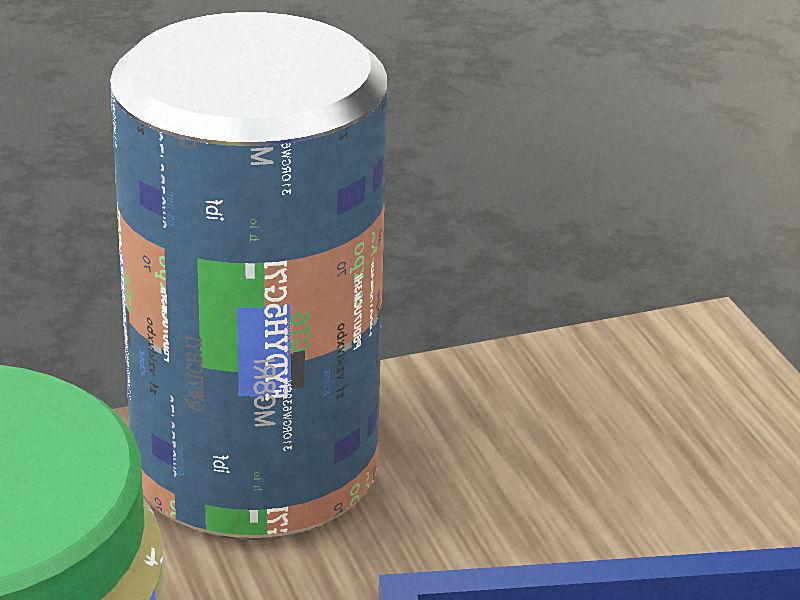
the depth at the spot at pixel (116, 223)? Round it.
66 centimetres
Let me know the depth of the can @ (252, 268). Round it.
47 centimetres
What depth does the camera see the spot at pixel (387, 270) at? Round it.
63 centimetres
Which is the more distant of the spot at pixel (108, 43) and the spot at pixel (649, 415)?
The spot at pixel (108, 43)
